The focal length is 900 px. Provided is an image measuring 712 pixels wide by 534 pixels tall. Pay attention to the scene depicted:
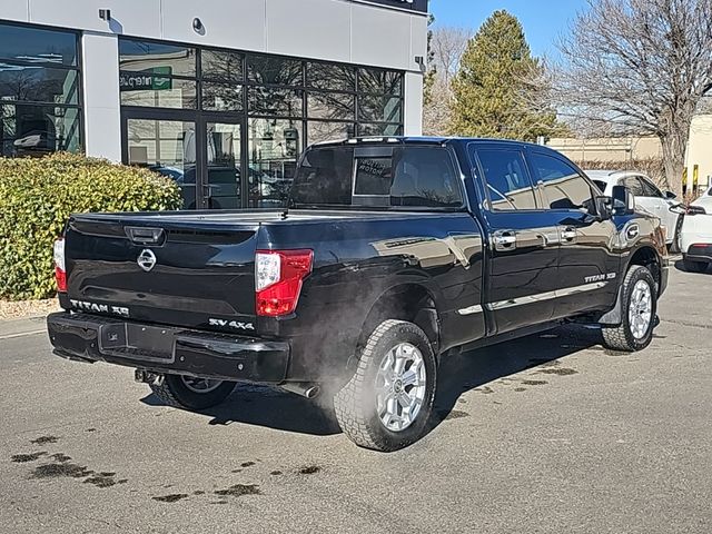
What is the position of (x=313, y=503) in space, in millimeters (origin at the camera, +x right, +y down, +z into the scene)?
(-221, 1222, 4652)

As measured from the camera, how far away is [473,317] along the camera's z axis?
618 cm

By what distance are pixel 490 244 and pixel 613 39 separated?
53.9 ft

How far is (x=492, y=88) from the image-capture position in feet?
118

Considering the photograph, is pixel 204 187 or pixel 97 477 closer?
pixel 97 477

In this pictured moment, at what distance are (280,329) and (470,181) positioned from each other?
2.20 metres

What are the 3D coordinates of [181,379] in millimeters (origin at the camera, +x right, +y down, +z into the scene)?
(-1218, 790, 6297)

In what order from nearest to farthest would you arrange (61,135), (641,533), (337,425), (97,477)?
(641,533) < (97,477) < (337,425) < (61,135)

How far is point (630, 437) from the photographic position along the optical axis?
18.9 feet

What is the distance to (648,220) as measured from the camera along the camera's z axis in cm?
845

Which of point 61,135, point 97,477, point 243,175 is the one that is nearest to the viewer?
point 97,477

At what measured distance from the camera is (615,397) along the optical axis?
6730 millimetres

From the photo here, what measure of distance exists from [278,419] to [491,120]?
31052 millimetres

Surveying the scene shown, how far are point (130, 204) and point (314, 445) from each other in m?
6.62

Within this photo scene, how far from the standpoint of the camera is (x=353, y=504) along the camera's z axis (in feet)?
15.2

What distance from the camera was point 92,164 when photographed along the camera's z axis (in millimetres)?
12289

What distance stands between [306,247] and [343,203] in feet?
7.30

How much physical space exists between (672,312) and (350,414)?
21.6ft

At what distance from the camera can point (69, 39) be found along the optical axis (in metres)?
14.0

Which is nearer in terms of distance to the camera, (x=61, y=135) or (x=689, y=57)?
(x=61, y=135)

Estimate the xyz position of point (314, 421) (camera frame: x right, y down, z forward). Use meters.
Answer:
(-0.28, 1.05, 6.14)

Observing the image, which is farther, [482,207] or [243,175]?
[243,175]

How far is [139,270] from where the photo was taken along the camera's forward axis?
17.0 feet
